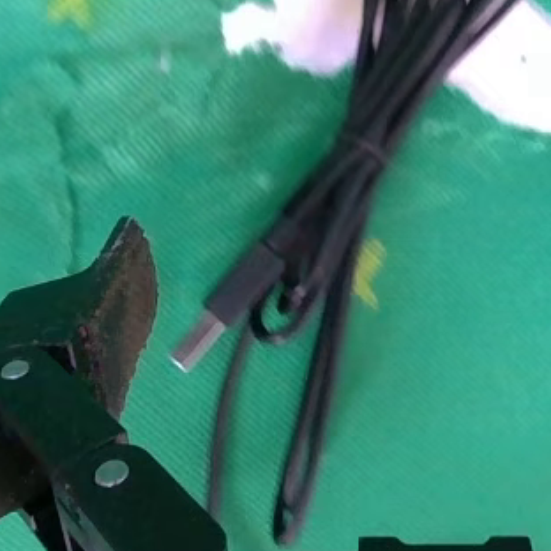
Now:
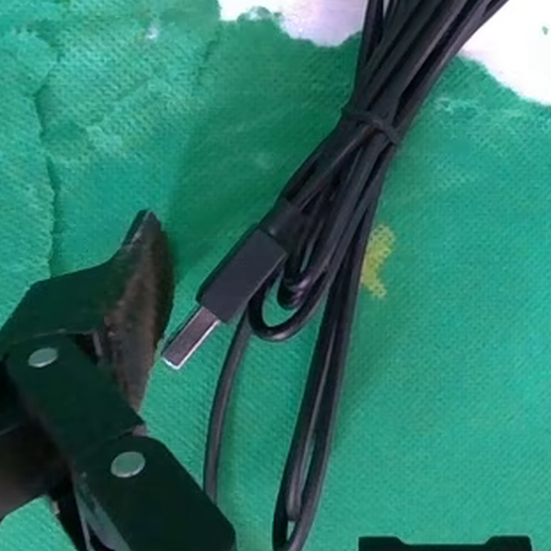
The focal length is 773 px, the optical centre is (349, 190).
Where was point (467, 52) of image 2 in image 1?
[451, 80]
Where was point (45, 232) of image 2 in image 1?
[65, 244]
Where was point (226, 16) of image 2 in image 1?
[231, 48]
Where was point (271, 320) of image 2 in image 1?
[270, 326]
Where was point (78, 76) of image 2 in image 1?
[95, 102]
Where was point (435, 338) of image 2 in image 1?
[422, 343]
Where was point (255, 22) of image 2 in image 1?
[256, 53]
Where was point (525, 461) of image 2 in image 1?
[507, 459]
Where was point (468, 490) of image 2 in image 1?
[454, 486]
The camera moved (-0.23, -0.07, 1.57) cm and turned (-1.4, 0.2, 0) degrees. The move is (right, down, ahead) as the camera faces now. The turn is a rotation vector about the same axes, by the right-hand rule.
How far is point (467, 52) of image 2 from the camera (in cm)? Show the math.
In image 1: (451, 80)
Lens distortion: small
With the camera's turn undone = (451, 80) rotated by (1.4, -0.2, 0) degrees = (449, 61)
Shift in x = 449 - 467 = -18 px
Pixels from centre = 449 - 349 = 100 px
Depth = (focal length × move right - pixels from centre × move ahead) / shift = (773 × (-0.23) - 100 × 1.57) / (-18) = (-177.79 - 157) / (-18) = -334.79 / (-18) = 18.6 cm
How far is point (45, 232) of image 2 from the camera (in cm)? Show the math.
In image 1: (65, 244)
Lens distortion: small
With the camera's turn undone = (65, 244) rotated by (1.4, -0.2, 0) degrees = (62, 225)
Shift in x = 62 - 45 = 17 px
Pixels from centre = 62 - 349 = -287 px
Depth = (focal length × move right - pixels from centre × move ahead) / shift = (773 × (-0.23) - (-287) × 1.57) / 17 = (-177.79 - (-450.59)) / 17 = 272.8 / 17 = 16.0 cm
